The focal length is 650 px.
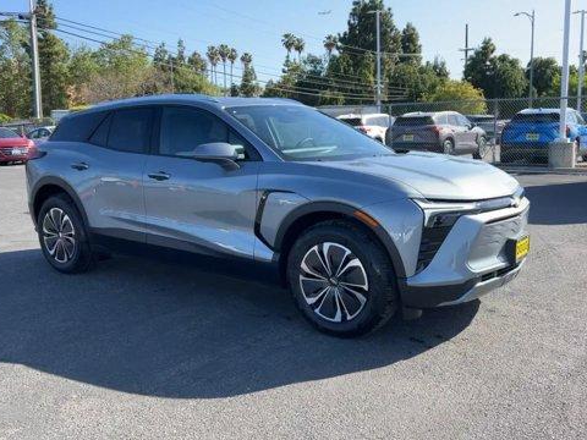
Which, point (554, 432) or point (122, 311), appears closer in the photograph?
point (554, 432)

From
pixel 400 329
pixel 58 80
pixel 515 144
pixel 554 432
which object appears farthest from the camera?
pixel 58 80

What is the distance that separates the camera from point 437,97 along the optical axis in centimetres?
6101

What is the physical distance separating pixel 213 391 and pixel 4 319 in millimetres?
2336

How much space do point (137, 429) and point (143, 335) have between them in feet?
4.68

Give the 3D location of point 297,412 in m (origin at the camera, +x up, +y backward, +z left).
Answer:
(-1.04, -3.49, -0.02)

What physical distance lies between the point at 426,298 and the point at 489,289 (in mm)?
540

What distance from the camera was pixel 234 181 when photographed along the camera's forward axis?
4888mm

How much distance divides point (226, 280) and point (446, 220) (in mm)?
2645

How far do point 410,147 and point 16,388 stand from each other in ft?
52.9

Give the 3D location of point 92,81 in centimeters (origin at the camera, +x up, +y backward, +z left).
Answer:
(1353, -6322, 1961)

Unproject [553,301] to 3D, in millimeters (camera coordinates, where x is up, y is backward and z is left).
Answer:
(-666, -5309, -2129)

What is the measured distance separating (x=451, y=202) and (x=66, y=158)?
3.95 m

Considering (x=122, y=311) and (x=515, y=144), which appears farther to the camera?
(x=515, y=144)

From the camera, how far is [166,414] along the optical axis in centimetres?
350

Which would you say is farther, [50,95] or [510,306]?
[50,95]

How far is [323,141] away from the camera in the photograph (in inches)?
209

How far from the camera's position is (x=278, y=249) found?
470 cm

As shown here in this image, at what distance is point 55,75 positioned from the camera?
196 ft

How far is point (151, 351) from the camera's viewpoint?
4.40 meters

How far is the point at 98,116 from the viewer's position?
20.7 ft

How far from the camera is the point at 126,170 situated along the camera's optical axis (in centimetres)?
573

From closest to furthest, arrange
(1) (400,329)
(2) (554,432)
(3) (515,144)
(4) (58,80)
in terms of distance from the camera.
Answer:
(2) (554,432) < (1) (400,329) < (3) (515,144) < (4) (58,80)
